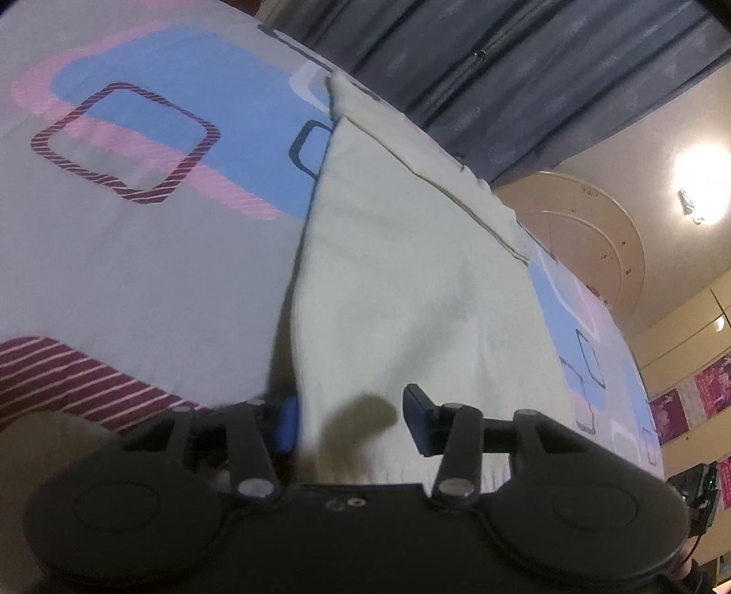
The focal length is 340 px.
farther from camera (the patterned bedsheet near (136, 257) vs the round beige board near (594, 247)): round beige board
